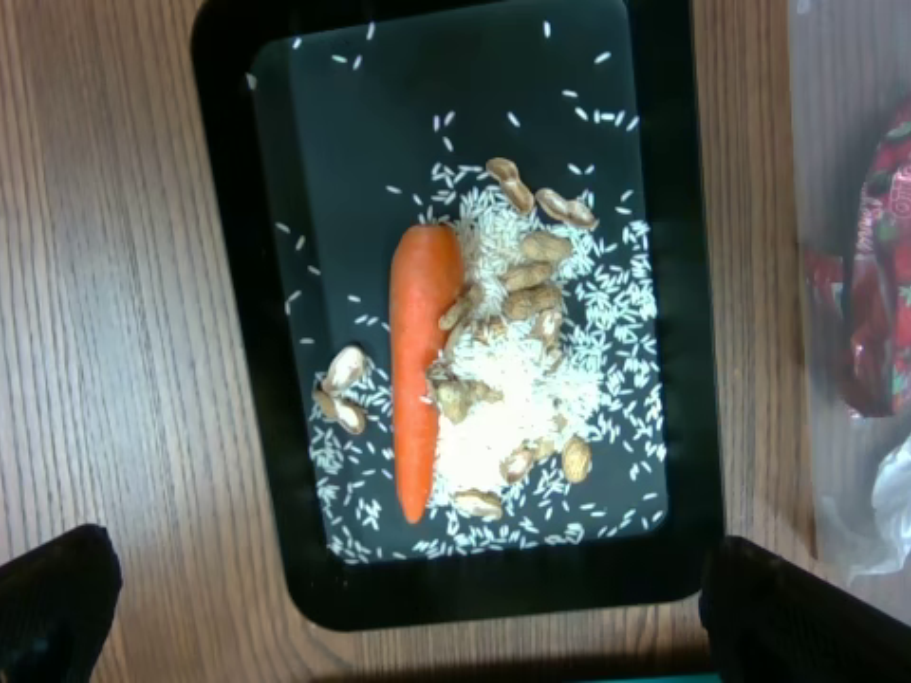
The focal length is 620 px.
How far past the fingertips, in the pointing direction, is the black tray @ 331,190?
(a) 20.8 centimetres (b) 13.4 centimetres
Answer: (a)
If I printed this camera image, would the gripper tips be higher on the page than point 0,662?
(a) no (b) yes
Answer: (b)
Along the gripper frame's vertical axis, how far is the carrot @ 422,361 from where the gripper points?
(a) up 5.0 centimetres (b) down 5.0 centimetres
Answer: (b)
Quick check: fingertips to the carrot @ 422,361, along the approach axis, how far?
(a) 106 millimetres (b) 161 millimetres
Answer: (b)
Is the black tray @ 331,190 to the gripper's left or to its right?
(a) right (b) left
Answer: (b)
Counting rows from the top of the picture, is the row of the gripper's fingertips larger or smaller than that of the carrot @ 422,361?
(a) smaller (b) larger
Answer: (b)
